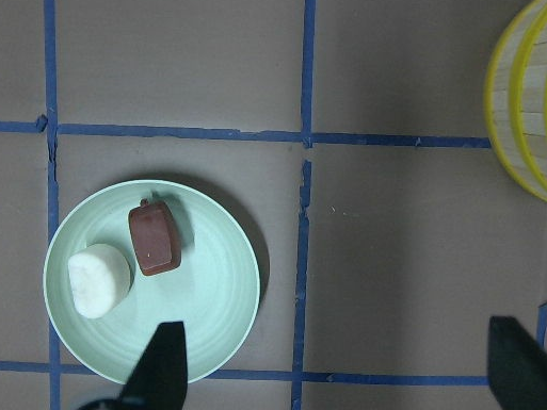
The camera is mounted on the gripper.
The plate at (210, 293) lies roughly thirty-five centimetres from the fingertips.
